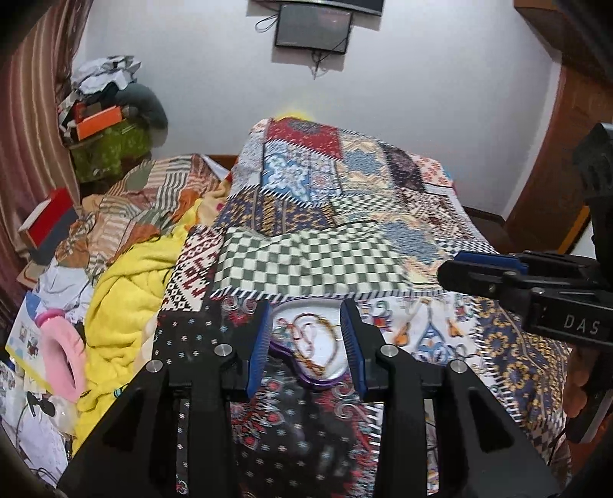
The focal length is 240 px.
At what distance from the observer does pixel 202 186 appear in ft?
2.64

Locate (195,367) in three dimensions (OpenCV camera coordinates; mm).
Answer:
(-36, 39, 63)

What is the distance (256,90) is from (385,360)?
1.48 m

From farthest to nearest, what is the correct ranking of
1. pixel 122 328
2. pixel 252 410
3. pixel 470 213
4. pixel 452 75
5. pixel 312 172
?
pixel 470 213 > pixel 452 75 > pixel 312 172 > pixel 122 328 > pixel 252 410

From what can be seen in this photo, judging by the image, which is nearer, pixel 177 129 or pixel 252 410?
pixel 252 410

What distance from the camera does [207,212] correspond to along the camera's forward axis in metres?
0.48

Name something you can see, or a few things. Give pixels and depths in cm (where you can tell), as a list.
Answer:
- white purple-rimmed tray (326, 377): 18.8 cm
- gold chain (307, 345)
- patchwork bedspread (314, 261): 31.9 cm

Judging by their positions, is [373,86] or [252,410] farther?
[373,86]

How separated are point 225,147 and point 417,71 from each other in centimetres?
134.3

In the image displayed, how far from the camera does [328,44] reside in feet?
2.98

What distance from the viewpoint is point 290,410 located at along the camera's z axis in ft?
0.60

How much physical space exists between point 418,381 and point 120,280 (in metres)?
0.40

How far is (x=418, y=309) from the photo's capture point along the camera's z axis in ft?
0.88

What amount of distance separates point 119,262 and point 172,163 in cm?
67.8

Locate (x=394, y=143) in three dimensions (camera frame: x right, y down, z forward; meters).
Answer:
(0.587, -0.696, 1.401)

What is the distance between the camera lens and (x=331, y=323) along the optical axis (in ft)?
0.79

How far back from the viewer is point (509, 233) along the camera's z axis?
159.4 centimetres

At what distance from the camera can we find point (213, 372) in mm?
62
